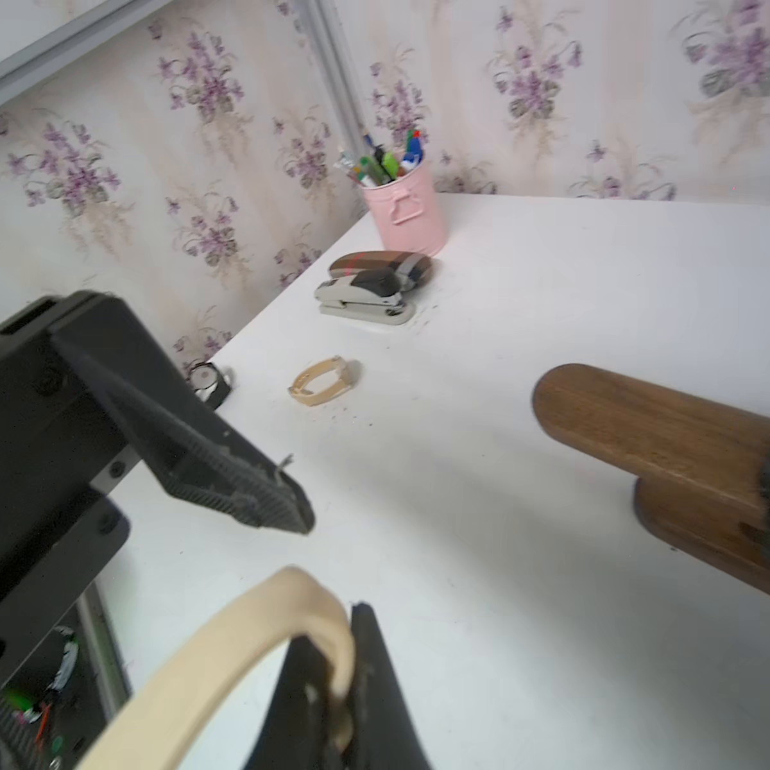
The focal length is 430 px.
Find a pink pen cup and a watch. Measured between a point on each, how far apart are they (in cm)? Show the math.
Pink pen cup: pixel (403, 204), depth ≈ 55.3 cm
Watch: pixel (219, 389), depth ≈ 58.3 cm
Offset in the image plane ≈ 32.8 cm
Depth offset = 58.3 − 55.3 = 3.0 cm
Total distance = √(offset in the image plane² + depth offset²) = √(32.8² + 3.0²) = 32.9 cm
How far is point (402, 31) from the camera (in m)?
0.621
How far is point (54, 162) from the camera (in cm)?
55.0
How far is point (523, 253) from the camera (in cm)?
52.9
